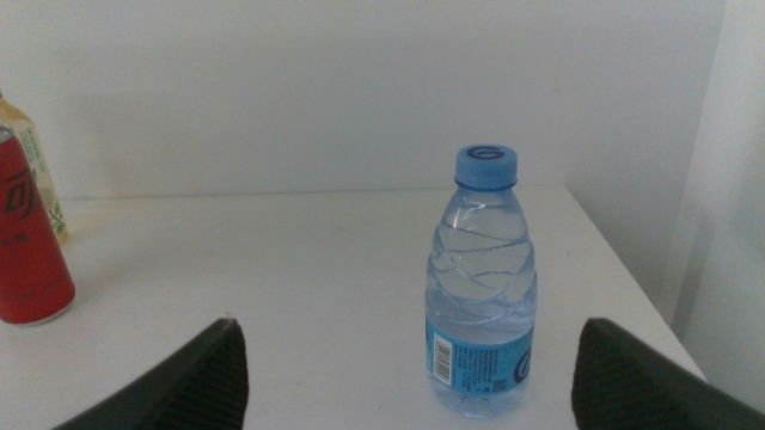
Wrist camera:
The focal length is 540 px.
Distance from the jaw tips to the red can at 36,280 along the approach axis? Reply in plain English.
Answer: Looking down the gripper's axis, the fingertips are behind the red can at 36,280 by 27.7 centimeters.
how far ahead of the gripper tips is the bottle at 482,272 along its axis
Reply in plain English.
Answer: Moving straight along its axis, the tool tip reaches the level of the bottle at 482,272 after 15.1 centimeters.
Gripper pointing at the bottle at 482,272 with under 5 centimeters of offset from its axis? Return a boolean.
Answer: false
Find the left/right offset of the red can at 36,280 relative to the tips of the gripper. Reply in plain English.
Answer: Relative to the jaws, the side-to-side position of the red can at 36,280 is 27.6 centimeters to the left.
